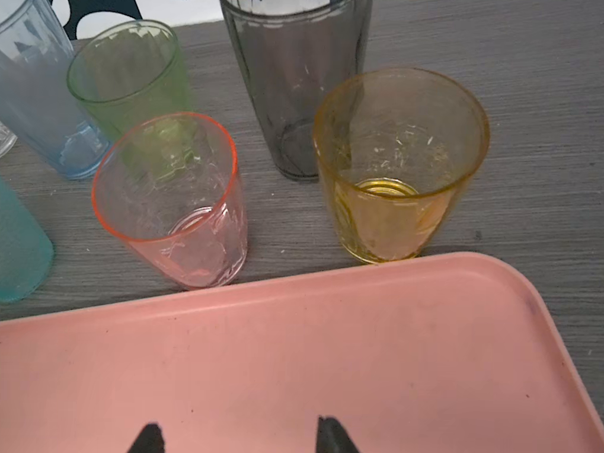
> Seen from the camera, to align the gripper with the tall blue tumbler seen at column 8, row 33, should I move the tall blue tumbler left or right?
Options: right | left
right
> Which vertical edge of the picture, left or right, is nearest to the salmon-pink tray seen at column 418, row 349?
Options: left | right
right
> If the gripper needs to reach the tall blue tumbler, does it go right or left from the camera's viewpoint?
Options: left | right
left
